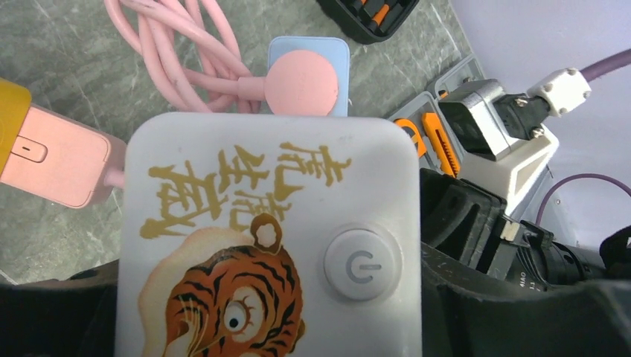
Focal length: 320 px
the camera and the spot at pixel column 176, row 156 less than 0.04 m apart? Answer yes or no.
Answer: no
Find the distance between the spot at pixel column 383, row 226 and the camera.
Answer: 0.062 m
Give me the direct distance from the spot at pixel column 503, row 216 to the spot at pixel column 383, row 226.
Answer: 0.122 m
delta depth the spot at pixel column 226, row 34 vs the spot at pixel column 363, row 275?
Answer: 0.102 m
